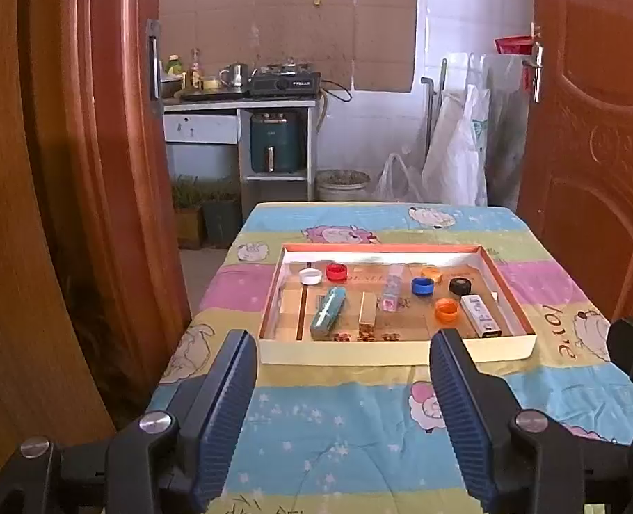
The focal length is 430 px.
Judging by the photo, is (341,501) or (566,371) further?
(566,371)

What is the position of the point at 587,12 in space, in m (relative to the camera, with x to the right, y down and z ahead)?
(0.648, -0.584, 0.749)

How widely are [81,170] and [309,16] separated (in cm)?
213.1

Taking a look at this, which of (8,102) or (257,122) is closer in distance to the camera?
(8,102)

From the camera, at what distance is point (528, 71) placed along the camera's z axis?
1.10m

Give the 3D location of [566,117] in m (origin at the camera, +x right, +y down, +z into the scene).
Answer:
(0.657, -0.361, 0.943)

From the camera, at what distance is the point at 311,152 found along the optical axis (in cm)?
195.2

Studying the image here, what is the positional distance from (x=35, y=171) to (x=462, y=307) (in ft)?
1.63

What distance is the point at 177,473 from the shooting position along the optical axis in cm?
7.1

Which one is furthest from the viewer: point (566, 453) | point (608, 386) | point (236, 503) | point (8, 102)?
point (608, 386)

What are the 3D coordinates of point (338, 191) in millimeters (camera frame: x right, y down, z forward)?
(106, -319, 2074)

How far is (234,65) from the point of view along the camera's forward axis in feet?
7.05

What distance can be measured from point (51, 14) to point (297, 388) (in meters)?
0.40

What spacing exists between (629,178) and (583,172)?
196 mm

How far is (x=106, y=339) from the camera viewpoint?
353 millimetres

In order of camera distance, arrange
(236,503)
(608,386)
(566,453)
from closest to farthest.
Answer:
1. (566,453)
2. (236,503)
3. (608,386)

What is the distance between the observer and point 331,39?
209.7 centimetres

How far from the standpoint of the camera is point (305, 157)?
201.7 cm

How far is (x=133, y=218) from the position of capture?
0.38 m

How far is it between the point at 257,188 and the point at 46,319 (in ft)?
6.05

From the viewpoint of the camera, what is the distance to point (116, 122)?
333 mm

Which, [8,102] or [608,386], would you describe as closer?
[8,102]

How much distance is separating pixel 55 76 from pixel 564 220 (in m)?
1.13
